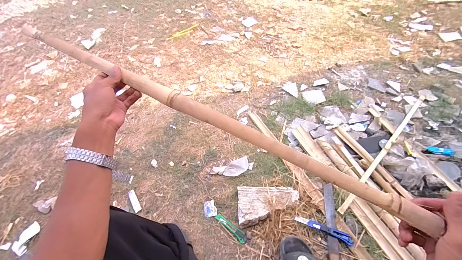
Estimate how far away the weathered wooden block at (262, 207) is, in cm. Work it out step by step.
Edge pixels: (237, 196), (299, 196)
Real size across the line of sight ~ 22.8 cm
Size in the image = 299 - 237 = 62 px
Focal length ~ 200 px
Depth = focal length * real size / size in the image = 200 * 22.8 / 62 = 73.5 cm
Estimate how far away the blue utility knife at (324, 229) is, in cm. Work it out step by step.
Edge pixels: (296, 215), (354, 243)
Real size across the line of sight ~ 21.6 cm
Size in the image = sqrt((354 - 296)**2 + (243 - 215)**2) = 64 px
Depth = focal length * real size / size in the image = 200 * 21.6 / 64 = 67.5 cm
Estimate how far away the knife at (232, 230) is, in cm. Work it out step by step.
Edge pixels: (217, 214), (246, 242)
Real size across the line of sight ~ 14.6 cm
Size in the image = sqrt((246 - 217)**2 + (242 - 214)**2) = 40 px
Depth = focal length * real size / size in the image = 200 * 14.6 / 40 = 73.0 cm
